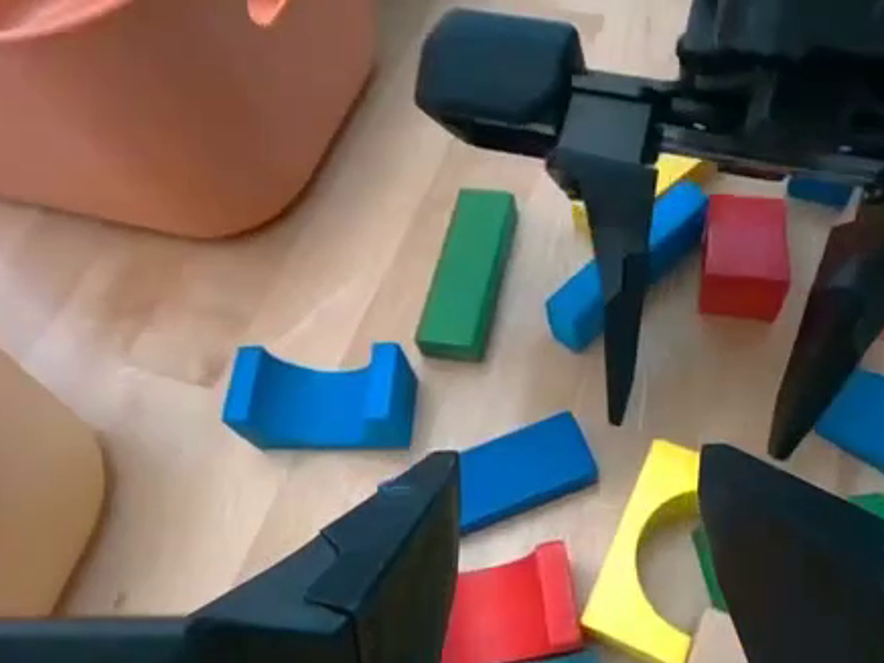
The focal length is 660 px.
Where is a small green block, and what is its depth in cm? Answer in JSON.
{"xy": [459, 311], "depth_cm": 24.9}
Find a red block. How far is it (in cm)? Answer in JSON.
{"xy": [513, 621], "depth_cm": 20.0}
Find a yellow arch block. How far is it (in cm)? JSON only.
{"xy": [621, 617], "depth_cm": 17.9}
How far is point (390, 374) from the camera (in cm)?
22.3
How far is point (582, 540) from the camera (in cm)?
21.9
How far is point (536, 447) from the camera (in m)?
0.22
